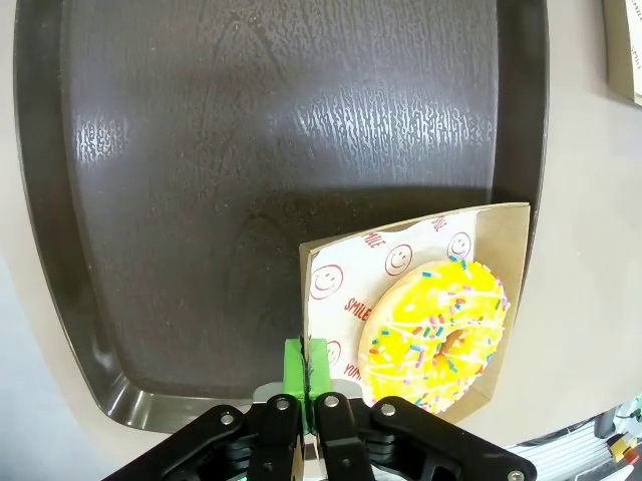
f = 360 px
The range from the camera to the paper-lined cardboard box near [512, 261] is 180 mm.
In camera coordinates, point [123, 371] has a depth of 238 mm.
In camera coordinates, point [105, 335] has a depth of 224 mm.
The estimated distance from the paper-lined cardboard box near [512, 261] to point [406, 63] is 121 mm.
The camera's distance to point [507, 239] comes out to 179 mm.
